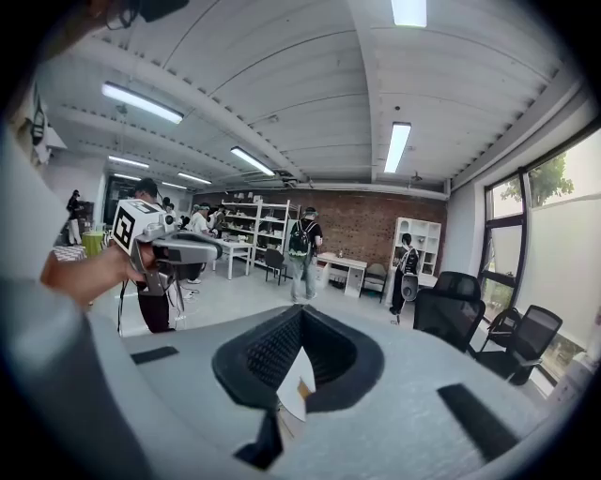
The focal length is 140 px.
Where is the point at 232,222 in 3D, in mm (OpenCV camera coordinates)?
(-2557, -457, 4891)

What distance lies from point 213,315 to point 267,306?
85.9 cm

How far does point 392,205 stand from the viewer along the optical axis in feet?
10.345

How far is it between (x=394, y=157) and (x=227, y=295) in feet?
11.533

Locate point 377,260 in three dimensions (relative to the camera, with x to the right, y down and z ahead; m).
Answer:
(1.877, 0.631, 3.273)

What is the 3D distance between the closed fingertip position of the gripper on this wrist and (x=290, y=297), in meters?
2.797

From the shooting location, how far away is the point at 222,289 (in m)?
2.412

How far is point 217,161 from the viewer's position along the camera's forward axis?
141.68 inches

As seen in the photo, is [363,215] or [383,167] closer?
[383,167]

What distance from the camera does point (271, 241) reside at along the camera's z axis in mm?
4251

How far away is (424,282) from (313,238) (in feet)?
8.135

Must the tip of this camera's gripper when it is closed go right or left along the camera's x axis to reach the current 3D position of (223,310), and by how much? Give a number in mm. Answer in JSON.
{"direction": "left", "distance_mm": 1143}

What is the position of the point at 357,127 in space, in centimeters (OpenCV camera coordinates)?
(81.5, -159.5, 170.9)

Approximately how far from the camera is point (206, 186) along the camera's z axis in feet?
18.426

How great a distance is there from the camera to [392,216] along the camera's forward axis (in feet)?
10.301

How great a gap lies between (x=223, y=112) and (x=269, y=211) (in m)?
3.266

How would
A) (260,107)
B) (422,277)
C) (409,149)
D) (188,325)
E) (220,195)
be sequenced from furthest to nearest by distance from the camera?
1. (220,195)
2. (422,277)
3. (409,149)
4. (260,107)
5. (188,325)

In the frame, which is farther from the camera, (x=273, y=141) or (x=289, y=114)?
(x=273, y=141)

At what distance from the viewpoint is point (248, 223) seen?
15.609ft

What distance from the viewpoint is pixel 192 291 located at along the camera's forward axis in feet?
6.581

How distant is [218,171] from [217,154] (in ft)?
4.785

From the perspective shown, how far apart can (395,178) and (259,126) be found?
10.746ft

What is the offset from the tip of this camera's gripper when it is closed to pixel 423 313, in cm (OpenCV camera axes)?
(85.6, 50.0, 62.9)

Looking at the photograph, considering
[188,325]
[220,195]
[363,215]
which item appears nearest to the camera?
[188,325]

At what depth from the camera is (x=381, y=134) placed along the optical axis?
5.622ft

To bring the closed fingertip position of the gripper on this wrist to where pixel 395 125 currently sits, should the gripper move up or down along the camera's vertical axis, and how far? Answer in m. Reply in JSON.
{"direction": "up", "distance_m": 1.224}

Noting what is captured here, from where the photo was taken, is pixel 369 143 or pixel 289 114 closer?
pixel 289 114
